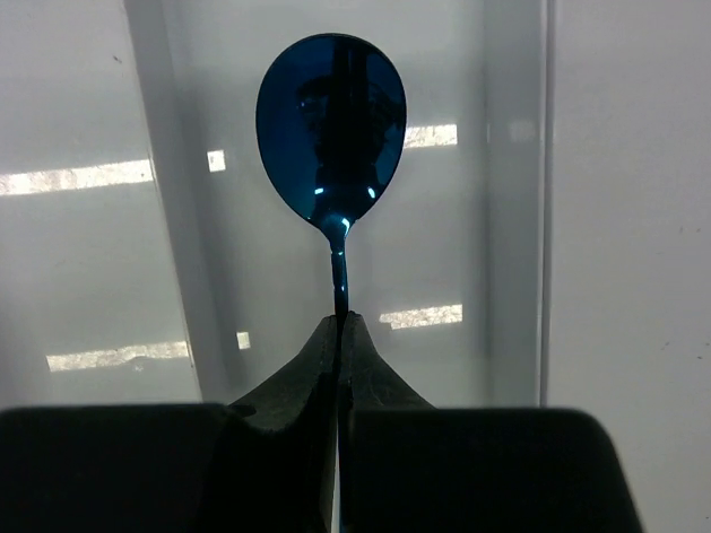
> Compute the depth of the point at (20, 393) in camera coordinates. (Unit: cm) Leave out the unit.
15.7
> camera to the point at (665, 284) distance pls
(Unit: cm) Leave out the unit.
18.0
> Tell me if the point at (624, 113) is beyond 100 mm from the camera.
yes
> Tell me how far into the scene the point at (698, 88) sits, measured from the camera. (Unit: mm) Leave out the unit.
161
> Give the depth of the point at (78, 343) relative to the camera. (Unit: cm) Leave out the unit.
15.4
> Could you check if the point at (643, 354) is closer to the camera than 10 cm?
no
